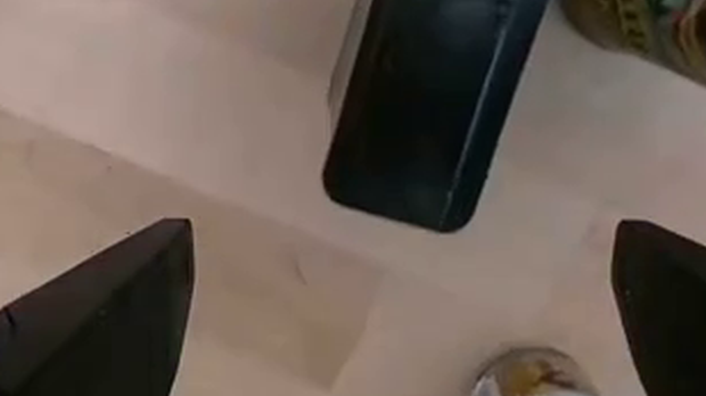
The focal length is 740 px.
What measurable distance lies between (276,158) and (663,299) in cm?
14.8

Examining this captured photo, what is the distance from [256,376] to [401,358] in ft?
0.160

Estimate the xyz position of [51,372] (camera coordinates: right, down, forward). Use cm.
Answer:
(-2.6, 1.5, 6.5)

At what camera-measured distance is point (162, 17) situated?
0.211 metres

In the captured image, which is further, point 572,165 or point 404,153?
point 572,165

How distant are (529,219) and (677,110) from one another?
55mm

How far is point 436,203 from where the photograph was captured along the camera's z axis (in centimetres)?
14.6

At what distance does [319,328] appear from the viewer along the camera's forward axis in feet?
0.807

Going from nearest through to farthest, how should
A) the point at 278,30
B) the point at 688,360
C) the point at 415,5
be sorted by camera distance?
the point at 688,360, the point at 415,5, the point at 278,30

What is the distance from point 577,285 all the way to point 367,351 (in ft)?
0.232

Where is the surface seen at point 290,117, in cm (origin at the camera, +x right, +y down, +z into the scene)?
(-1.9, -2.5, 22.1)

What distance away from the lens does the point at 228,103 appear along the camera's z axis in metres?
0.220

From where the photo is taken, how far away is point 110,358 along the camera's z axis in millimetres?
77

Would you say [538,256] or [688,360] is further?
[538,256]

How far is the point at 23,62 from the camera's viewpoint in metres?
0.215

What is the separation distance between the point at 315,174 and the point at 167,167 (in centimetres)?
4.6

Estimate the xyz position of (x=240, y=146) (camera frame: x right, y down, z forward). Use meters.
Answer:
(-0.035, -0.016, 0.224)

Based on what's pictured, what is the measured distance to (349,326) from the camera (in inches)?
9.67

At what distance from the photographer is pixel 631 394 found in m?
0.255

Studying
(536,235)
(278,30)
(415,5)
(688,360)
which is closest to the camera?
(688,360)

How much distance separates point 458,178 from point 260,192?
0.098 metres

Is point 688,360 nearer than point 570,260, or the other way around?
point 688,360

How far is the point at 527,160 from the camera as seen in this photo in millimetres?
226
